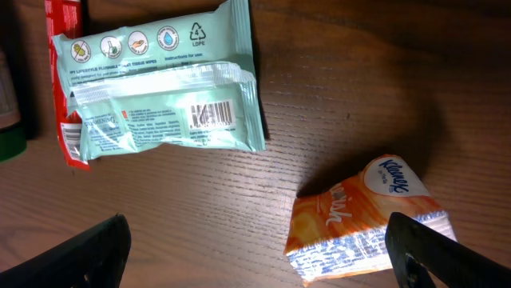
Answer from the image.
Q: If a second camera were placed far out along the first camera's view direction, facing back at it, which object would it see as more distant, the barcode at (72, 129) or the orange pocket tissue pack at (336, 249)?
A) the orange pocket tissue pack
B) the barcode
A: A
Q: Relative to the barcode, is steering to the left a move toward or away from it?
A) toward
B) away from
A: A
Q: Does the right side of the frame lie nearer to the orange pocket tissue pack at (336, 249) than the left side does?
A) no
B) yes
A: B
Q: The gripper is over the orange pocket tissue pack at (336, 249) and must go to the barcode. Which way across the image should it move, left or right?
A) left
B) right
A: A
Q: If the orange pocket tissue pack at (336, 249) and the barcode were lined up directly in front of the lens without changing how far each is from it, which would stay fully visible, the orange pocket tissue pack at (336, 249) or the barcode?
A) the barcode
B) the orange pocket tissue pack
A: B
